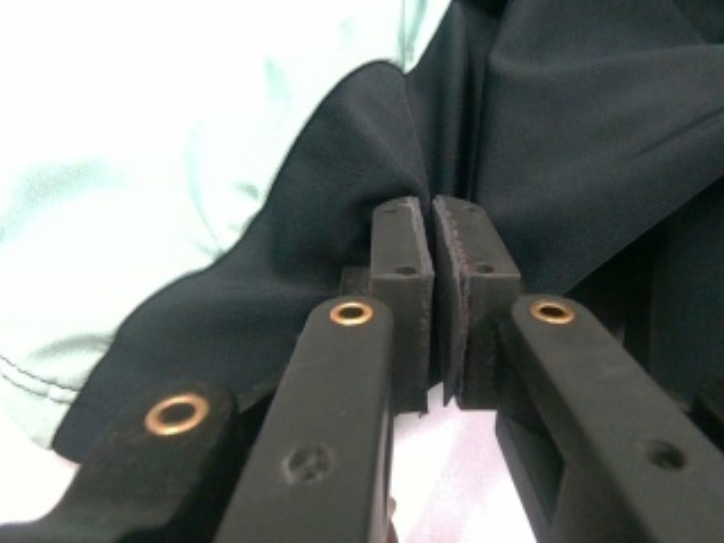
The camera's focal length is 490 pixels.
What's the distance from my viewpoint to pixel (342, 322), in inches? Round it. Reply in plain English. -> Pixel (342, 322) appears at a camera distance of 3 inches.
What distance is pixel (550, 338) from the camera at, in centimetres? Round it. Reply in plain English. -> Looking through the camera, pixel (550, 338) is about 7 centimetres away.
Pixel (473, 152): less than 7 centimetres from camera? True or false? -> false
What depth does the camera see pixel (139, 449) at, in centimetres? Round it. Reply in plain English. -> The estimated depth of pixel (139, 449) from the camera is 6 centimetres.
